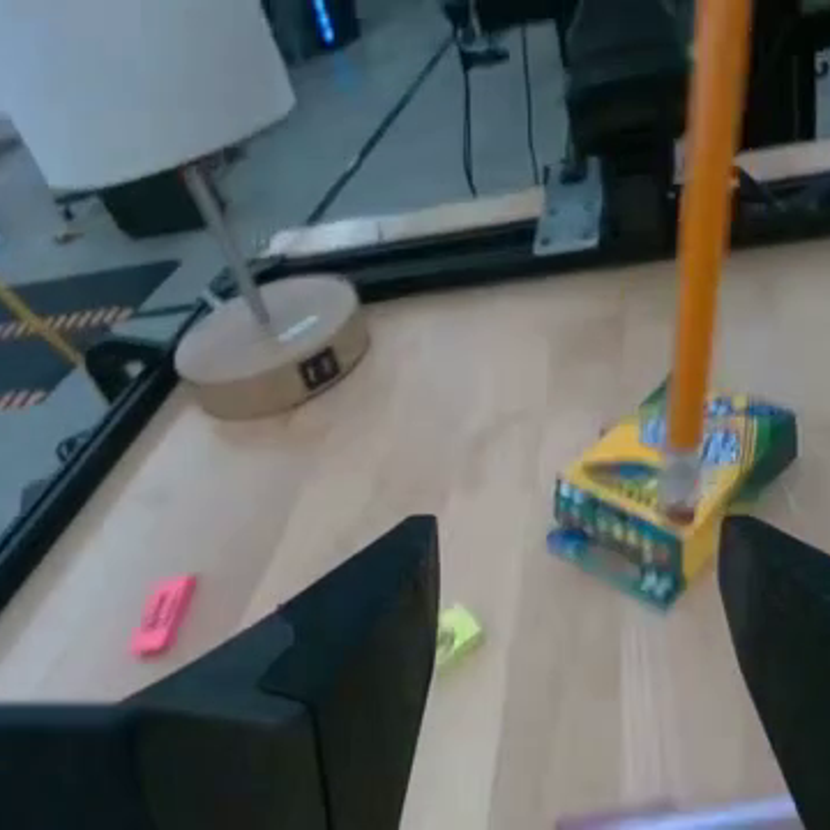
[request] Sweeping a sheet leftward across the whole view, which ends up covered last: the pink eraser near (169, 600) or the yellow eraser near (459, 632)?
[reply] the pink eraser
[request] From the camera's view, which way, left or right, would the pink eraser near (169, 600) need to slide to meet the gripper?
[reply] right
